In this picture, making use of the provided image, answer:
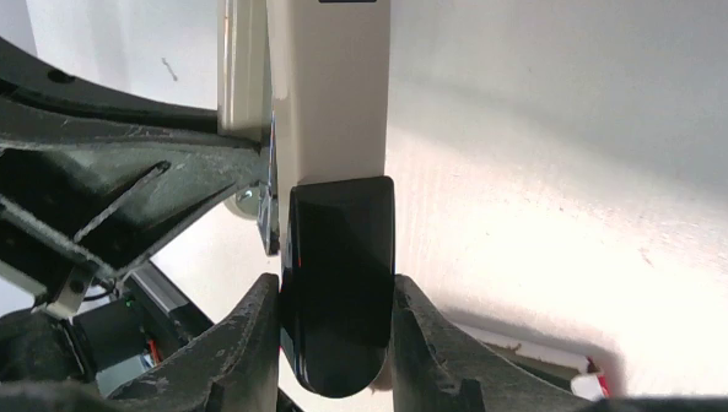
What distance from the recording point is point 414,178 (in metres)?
0.220

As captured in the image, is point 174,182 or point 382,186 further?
point 174,182

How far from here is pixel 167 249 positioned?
456 millimetres

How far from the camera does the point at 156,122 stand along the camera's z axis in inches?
7.17

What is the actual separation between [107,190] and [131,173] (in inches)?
0.54

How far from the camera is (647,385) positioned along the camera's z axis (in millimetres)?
169

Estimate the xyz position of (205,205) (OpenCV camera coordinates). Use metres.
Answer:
(-0.058, 0.000, 0.192)

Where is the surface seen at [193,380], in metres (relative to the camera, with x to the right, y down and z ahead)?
(-0.025, 0.025, 0.075)

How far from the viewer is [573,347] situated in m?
0.186

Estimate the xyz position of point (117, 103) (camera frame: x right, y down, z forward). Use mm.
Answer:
(-87, -36, 182)

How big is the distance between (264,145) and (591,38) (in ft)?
0.346

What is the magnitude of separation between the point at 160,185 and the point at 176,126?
0.022 metres

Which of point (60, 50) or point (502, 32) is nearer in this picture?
point (502, 32)

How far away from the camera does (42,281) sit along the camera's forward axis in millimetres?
188

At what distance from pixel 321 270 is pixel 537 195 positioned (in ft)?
0.295

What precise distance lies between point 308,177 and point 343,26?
1.35 inches

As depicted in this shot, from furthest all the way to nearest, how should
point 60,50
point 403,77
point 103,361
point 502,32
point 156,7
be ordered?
1. point 60,50
2. point 103,361
3. point 156,7
4. point 403,77
5. point 502,32

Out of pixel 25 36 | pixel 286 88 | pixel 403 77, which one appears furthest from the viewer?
pixel 25 36

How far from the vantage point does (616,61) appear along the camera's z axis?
151 mm

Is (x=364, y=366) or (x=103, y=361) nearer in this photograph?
(x=364, y=366)

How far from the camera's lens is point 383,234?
0.417ft

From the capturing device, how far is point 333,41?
11.5 centimetres

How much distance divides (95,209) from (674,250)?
0.629ft
